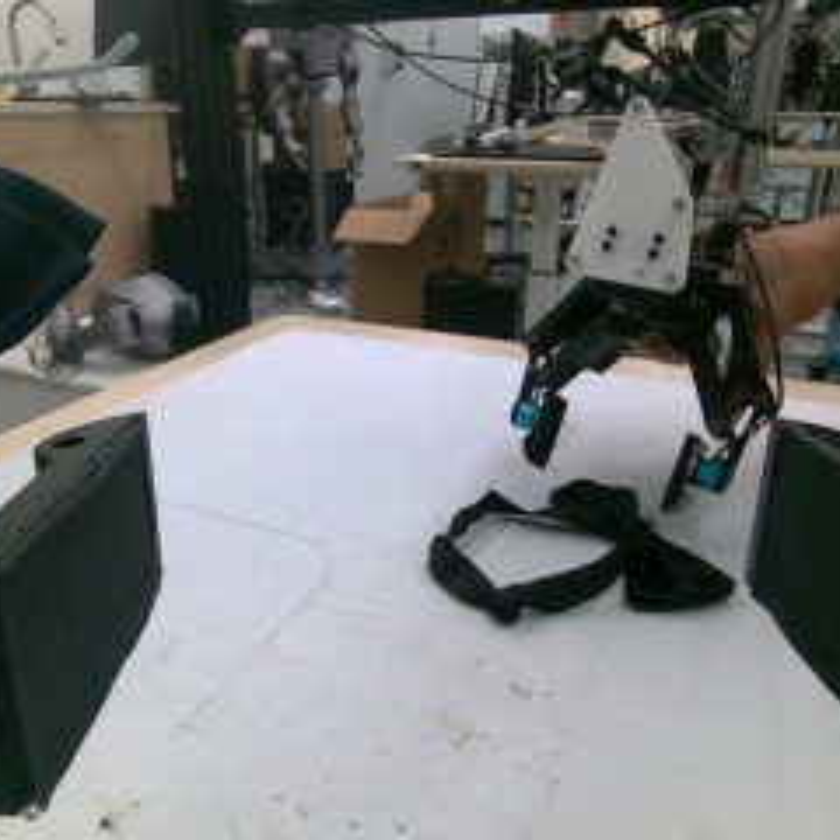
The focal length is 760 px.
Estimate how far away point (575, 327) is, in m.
0.398
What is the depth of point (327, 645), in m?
0.305
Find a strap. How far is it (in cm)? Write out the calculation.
Position in the image: (673, 582)
Edges: (428, 563), (665, 542)
Span in pixels = sqrt((665 - 428)**2 + (563 - 542)**2) = 238 px
True span ~ 10.9 cm
Distance from the camera = focal length * true span / span in pixels = 760 * 10.9 / 238 = 34.8 cm
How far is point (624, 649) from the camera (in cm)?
30.1
